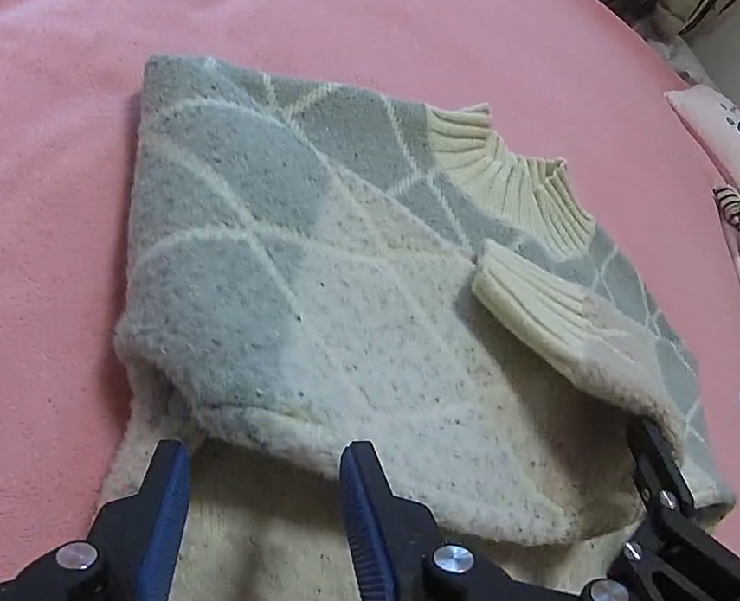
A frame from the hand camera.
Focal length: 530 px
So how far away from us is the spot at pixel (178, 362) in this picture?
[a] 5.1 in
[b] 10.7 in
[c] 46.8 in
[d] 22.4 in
a
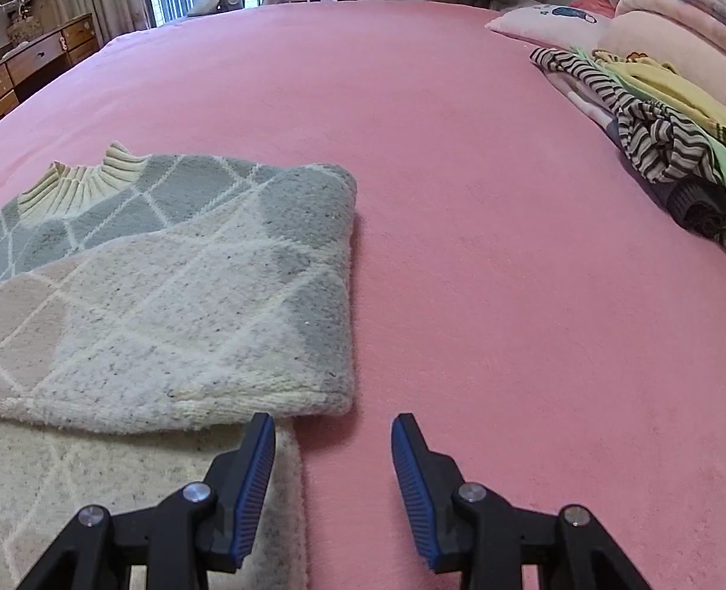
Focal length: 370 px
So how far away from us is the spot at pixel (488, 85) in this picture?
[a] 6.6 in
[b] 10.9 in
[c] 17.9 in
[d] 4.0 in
c
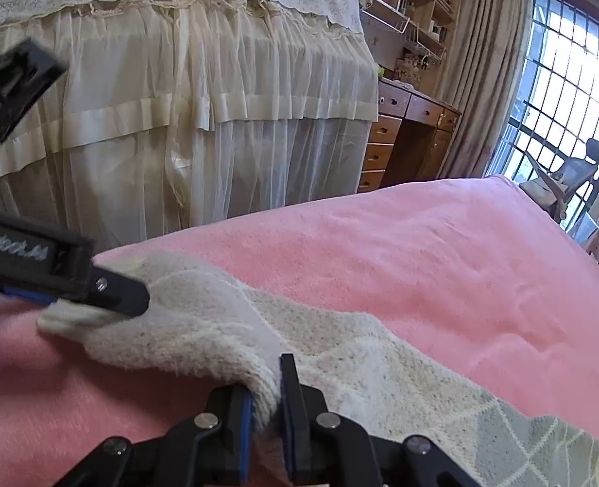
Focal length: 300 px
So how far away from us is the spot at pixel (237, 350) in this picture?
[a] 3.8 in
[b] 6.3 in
a
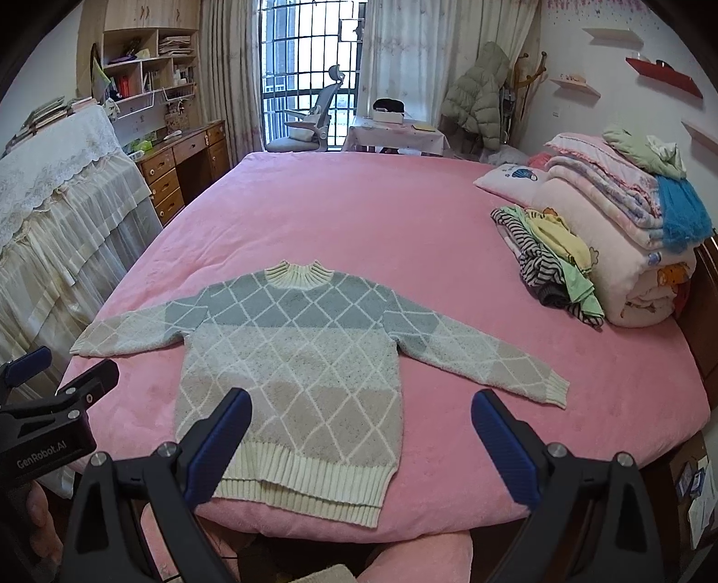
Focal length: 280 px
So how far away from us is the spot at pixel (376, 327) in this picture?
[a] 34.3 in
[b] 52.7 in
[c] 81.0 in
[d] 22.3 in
d
